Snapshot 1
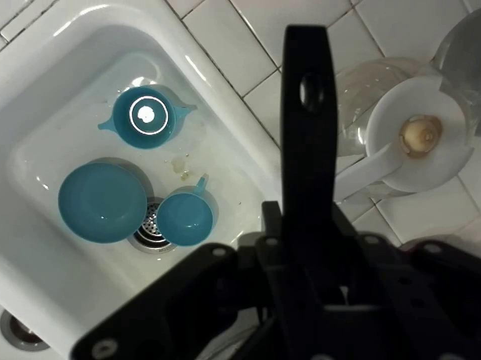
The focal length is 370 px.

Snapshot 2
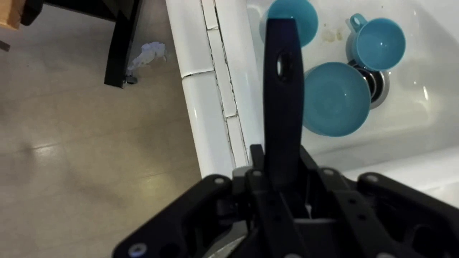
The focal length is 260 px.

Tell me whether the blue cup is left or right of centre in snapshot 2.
right
